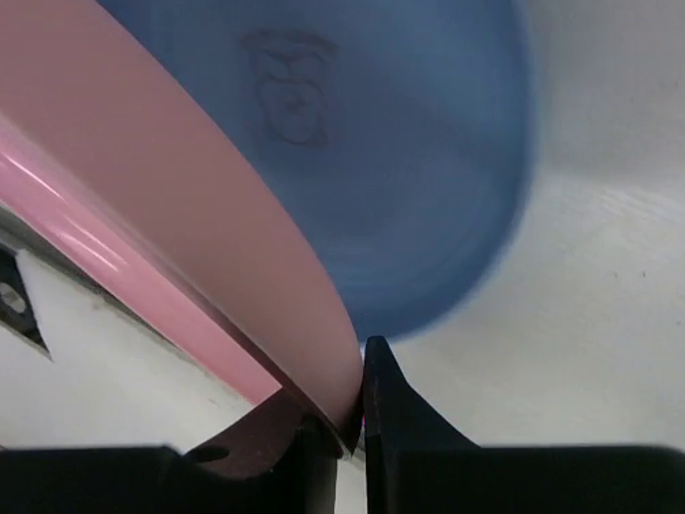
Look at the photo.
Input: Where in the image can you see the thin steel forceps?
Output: Not found
Input: Locate a blue plate and estimate the distance from the camera (inches).
Output: (x=387, y=121), 7.5 in
Input: Please tell me the depth of the spot at (x=522, y=158) as seen from the camera. Use inches.
Output: 6.7
Input: Find the depth of the spot at (x=287, y=243). Use inches.
Output: 3.6
